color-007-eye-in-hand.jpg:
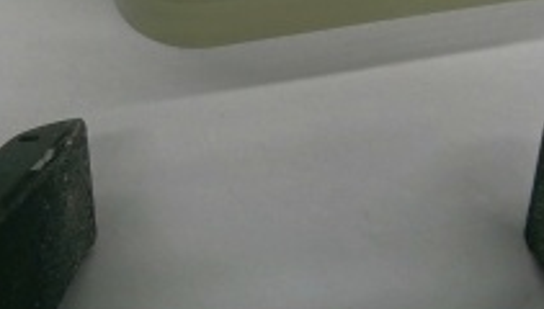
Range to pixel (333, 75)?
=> 4.6in
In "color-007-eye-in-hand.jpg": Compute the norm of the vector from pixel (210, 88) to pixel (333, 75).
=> 1.0in
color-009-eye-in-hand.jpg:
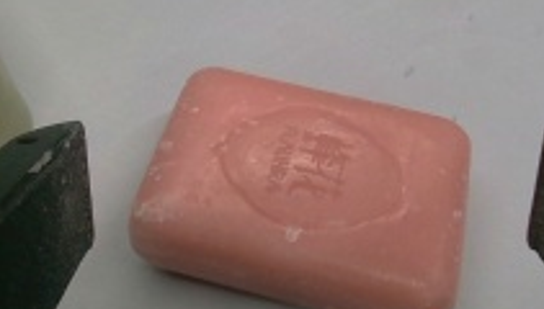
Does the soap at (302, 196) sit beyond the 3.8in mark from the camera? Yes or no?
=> yes
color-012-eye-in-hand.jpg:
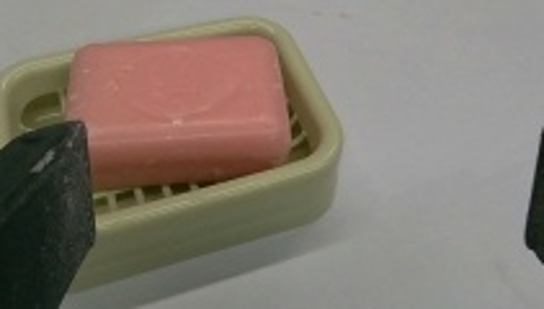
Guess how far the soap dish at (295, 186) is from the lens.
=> 7.6in
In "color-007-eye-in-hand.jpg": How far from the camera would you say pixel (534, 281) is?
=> 3.9in
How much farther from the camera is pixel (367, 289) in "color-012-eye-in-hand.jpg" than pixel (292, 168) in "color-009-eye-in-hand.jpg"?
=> 2.8in
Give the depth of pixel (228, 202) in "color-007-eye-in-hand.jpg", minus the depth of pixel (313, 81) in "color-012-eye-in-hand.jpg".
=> -4.4in
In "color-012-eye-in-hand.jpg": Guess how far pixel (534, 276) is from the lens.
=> 8.3in
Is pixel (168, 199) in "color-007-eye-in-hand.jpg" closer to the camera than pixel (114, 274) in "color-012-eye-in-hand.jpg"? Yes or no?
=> yes
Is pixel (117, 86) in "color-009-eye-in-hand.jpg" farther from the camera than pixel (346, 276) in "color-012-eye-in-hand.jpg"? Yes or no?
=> no
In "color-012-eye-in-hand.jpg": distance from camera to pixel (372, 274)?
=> 8.1in
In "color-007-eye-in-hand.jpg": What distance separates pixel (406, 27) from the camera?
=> 4.8in
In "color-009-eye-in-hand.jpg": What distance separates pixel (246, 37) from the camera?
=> 7.5in
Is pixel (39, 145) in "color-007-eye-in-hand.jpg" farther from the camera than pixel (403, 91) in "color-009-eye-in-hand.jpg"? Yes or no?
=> no
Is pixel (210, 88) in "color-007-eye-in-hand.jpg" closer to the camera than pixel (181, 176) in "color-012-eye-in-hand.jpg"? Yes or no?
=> yes
